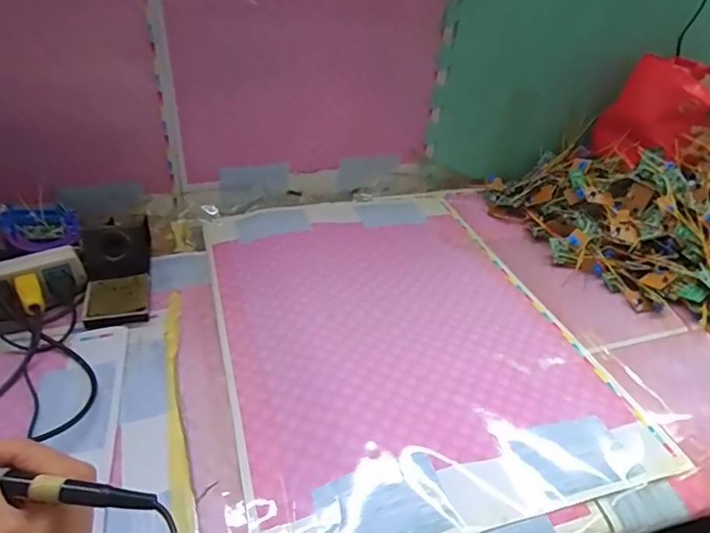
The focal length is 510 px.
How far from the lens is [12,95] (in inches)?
24.86

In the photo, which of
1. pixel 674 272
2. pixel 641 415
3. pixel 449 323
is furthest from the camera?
pixel 674 272

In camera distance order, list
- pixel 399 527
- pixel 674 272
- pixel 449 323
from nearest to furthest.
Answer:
pixel 399 527 < pixel 449 323 < pixel 674 272

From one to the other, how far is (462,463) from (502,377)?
0.122 metres

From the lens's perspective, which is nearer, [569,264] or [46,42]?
[46,42]

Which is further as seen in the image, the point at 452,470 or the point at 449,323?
the point at 449,323

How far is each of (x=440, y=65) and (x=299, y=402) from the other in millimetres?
558

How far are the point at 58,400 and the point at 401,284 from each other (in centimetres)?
40.3

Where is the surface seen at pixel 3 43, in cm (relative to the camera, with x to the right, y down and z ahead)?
(-39.9, -25.3, 57.4)

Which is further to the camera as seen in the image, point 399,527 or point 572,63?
point 572,63

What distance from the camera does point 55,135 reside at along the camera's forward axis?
68.9 cm

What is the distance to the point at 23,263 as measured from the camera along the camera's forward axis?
579 millimetres

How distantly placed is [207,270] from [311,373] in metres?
0.242

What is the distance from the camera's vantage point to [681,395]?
550mm

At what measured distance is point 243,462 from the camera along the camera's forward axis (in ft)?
1.509

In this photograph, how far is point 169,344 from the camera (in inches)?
22.34

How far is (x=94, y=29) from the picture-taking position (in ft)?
1.880

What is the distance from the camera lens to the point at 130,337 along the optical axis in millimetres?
570

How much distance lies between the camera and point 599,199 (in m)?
0.761

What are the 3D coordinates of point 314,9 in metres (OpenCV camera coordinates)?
(-0.058, -0.369, 0.728)

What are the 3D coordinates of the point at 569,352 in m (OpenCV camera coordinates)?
(0.249, 0.099, 0.587)

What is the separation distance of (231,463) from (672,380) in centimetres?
48.3

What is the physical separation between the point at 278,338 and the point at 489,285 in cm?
29.6
